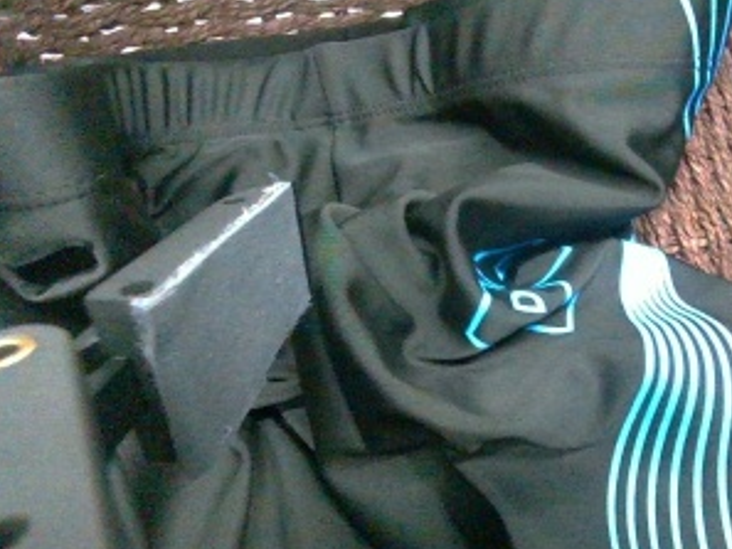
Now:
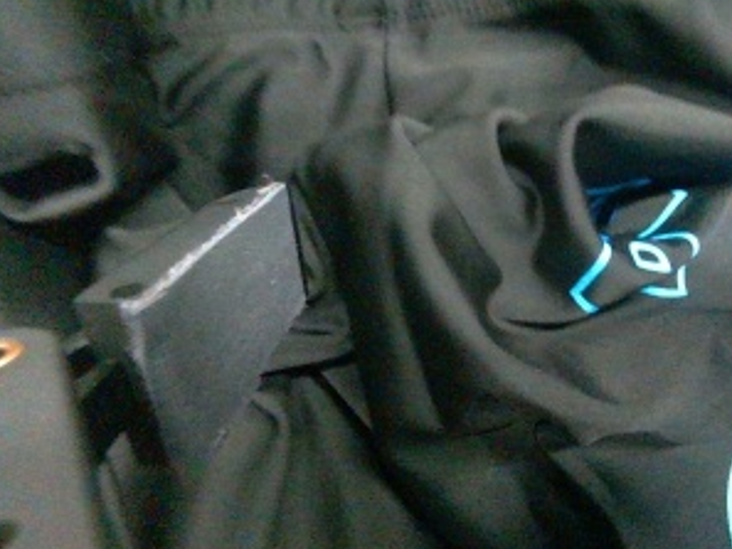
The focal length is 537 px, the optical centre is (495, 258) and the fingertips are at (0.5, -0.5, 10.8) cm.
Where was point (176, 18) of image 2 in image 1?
[161, 129]
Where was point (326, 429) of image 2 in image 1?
[283, 460]
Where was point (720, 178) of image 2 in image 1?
[598, 235]
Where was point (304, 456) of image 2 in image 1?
[265, 484]
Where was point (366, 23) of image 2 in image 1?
[317, 124]
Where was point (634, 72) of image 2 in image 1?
[527, 153]
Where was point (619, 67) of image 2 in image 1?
[519, 149]
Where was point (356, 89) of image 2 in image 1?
[309, 178]
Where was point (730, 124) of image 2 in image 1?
[597, 192]
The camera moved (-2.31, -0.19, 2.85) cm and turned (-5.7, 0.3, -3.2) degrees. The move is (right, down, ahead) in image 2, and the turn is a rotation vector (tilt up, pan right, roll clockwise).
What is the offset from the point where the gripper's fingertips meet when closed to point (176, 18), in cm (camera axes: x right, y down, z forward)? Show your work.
Match in image 1: (161, 129)
Lens distortion: small
With the camera's turn undone = (161, 129) rotated by (5.7, -0.3, 3.2) degrees = (156, 51)
Parallax in y = 51 − 18 = 33 px
Pixels from centre = 51 − 258 = -207 px
Depth = (focal length × move down − pixels from centre × move ahead) / parallax = (537 × (-0.19) − (-207) × 2.85) / 33 = (-102.03 − (-589.95)) / 33 = 487.92 / 33 = 14.8 cm
Right of the camera = (x − centre x) × depth / focal length = (176 − 495) × 14.8 / 537 = -8.8 cm
Down from the camera = (y − centre y) × depth / focal length = (18 − 258) × 14.8 / 537 = -6.6 cm
Offset = (right, down, depth) − fingertips = (-8.8, -6.6, 14.8) − (0.5, -0.5, 10.8) = (-9.3, -6.1, 4.0) cm
Is that point where the fingertips would close? no
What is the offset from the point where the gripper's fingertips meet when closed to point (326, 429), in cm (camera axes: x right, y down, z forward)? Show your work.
Match in image 1: (283, 460)
Lens distortion: small
With the camera's turn undone = (283, 460) rotated by (5.7, -0.3, 3.2) degrees = (277, 390)
Parallax in x = 277 − 326 = -49 px
Pixels from centre = 277 − 495 = -218 px
Depth = (focal length × move right − pixels from centre × move ahead) / parallax = (537 × (-2.31) − (-218) × 2.85) / (-49) = (-1240.47 − (-621.3)) / (-49) = -619.17 / (-49) = 12.6 cm
Right of the camera = (x − centre x) × depth / focal length = (326 − 495) × 12.6 / 537 = -4.0 cm
Down from the camera = (y − centre y) × depth / focal length = (429 − 258) × 12.6 / 537 = 4.0 cm
Offset = (right, down, depth) − fingertips = (-4.0, 4.0, 12.6) − (0.5, -0.5, 10.8) = (-4.5, 4.5, 1.8) cm
Is that point where the fingertips would close? no
